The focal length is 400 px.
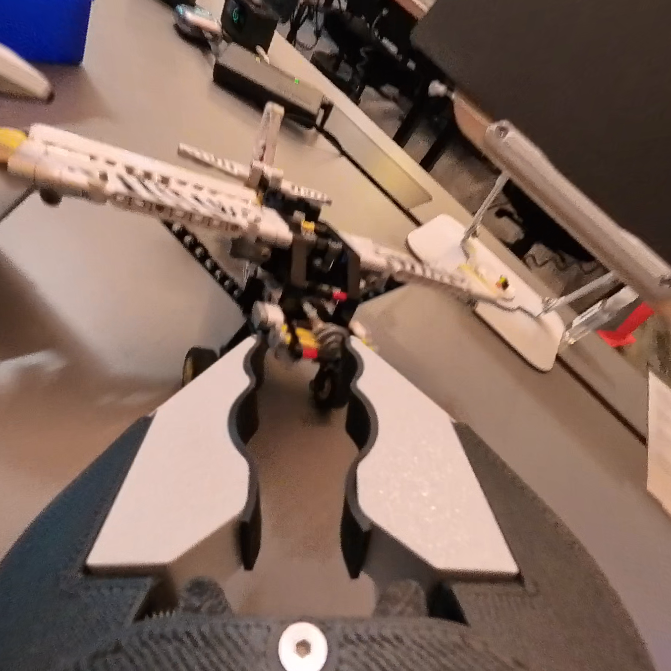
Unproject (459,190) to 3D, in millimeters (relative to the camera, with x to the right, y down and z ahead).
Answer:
(874, -1024, 3109)

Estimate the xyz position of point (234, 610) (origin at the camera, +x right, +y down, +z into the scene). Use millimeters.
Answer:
(-47, 128, 170)

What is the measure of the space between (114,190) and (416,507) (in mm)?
157

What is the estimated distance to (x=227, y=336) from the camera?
0.880ft

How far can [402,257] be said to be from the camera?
248mm

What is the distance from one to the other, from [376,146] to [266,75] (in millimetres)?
199

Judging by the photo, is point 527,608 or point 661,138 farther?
point 661,138

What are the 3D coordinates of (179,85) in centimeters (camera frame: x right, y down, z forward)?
(-17.1, -26.4, 44.6)

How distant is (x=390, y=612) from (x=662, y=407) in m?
0.685

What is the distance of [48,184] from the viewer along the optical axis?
146mm

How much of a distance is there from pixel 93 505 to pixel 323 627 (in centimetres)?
4.7

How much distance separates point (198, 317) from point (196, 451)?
7.88 inches

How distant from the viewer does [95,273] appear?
0.245 m

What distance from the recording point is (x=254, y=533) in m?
0.076

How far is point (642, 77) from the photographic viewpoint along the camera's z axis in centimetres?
36.8

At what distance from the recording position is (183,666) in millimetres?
43

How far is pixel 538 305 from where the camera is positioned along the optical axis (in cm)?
56.4

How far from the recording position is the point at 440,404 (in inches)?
13.44
